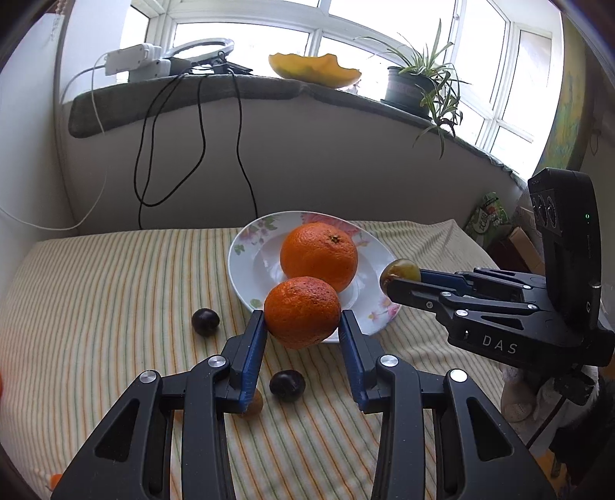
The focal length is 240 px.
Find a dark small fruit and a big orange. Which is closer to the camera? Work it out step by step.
Dark small fruit: pixel (287, 384), depth: about 14.8 cm
Big orange: pixel (319, 250), depth: about 20.1 cm
Depths: 14.8 < 20.1
Answer: dark small fruit
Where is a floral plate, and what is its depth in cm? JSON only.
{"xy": [255, 271], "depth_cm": 22.4}
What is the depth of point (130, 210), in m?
0.35
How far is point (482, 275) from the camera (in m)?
0.15
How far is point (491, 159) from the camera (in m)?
0.55
